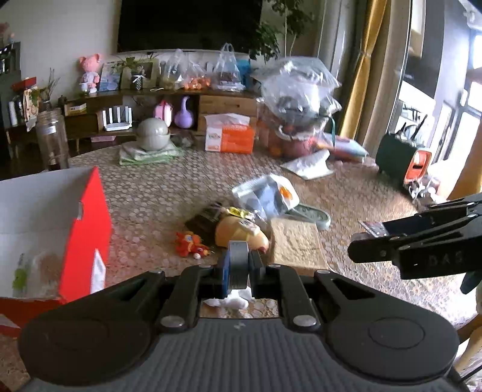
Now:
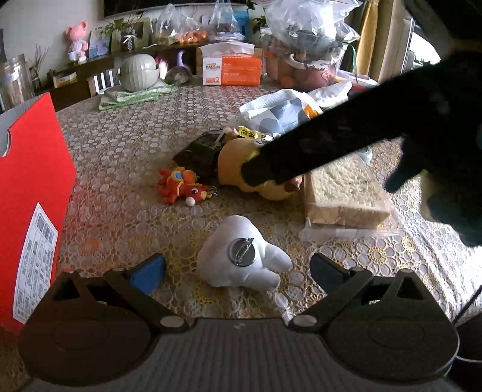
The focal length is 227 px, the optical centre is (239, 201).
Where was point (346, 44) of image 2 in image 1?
[327, 118]
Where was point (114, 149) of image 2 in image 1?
[138, 208]
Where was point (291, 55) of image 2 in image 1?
[280, 127]
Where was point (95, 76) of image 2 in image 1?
[104, 110]
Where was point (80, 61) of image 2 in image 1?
[91, 93]
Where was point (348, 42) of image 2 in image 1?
[329, 115]
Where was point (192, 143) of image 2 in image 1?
[198, 214]
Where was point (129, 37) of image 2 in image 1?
[138, 77]
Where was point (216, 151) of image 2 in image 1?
[214, 224]
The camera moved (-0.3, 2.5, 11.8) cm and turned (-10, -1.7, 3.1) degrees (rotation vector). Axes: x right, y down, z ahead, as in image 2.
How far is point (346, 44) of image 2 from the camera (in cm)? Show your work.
In image 1: (327, 118)
Lens distortion: too large to triangulate
Estimated depth ≈ 39.3 cm
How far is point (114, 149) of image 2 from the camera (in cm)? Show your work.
In image 1: (138, 208)
Lens distortion: too large to triangulate
Estimated depth ≈ 26.3 cm
